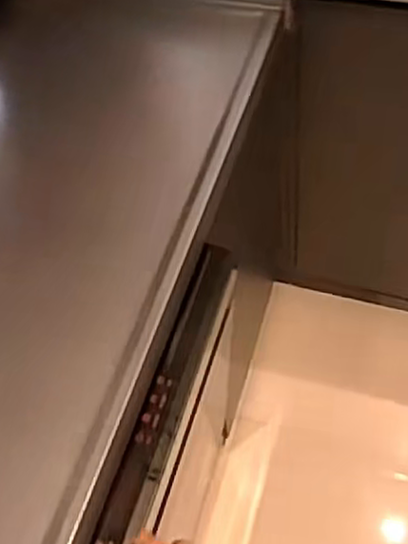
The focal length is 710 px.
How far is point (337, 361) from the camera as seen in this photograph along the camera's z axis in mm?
1692

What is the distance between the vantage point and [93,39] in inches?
43.96

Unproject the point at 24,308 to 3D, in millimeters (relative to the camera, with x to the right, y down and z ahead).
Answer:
(-210, 41, 850)

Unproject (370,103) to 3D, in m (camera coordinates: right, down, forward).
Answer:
(0.322, -0.327, 1.350)

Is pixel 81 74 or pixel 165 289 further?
pixel 81 74

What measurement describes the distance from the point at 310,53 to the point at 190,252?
68.2 cm

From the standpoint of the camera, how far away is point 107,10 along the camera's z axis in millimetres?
1114

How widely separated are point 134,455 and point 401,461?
100.7 centimetres

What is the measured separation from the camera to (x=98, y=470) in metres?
0.670

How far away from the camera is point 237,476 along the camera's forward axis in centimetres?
149.9

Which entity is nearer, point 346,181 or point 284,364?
point 346,181

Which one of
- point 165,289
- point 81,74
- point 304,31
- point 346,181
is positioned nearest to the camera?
point 165,289

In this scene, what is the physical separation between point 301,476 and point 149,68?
36.35 inches

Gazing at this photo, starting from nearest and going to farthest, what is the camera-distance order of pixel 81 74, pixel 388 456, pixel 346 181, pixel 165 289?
pixel 165 289, pixel 81 74, pixel 346 181, pixel 388 456

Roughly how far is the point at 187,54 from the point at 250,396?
0.795m

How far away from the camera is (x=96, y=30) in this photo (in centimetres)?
111.7

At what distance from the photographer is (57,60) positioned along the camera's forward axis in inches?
43.09

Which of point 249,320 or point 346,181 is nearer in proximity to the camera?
point 346,181

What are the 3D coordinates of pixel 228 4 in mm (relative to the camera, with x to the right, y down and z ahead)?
(41, -447, 1146)

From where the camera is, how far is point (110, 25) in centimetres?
112.3

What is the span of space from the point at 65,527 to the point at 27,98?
65.5cm

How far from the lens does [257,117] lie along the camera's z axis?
53.57 inches

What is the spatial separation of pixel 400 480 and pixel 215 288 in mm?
946
